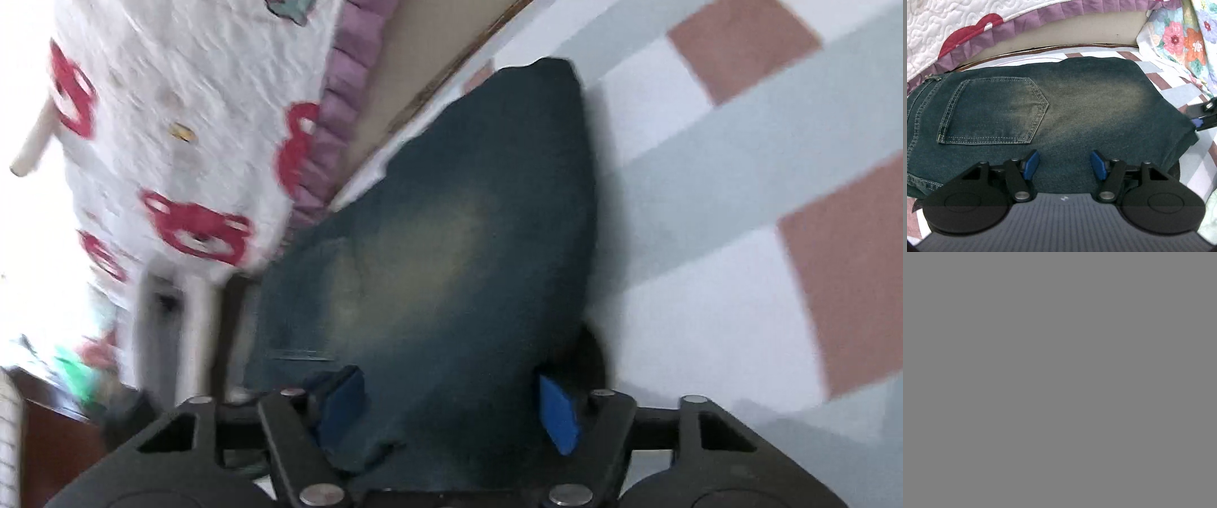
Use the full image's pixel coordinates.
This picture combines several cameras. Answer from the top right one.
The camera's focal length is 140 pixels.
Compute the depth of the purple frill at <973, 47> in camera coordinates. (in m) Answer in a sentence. The z-distance from the camera to the purple frill at <973, 47> is 0.282 metres.
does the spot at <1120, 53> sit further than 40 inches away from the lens nope
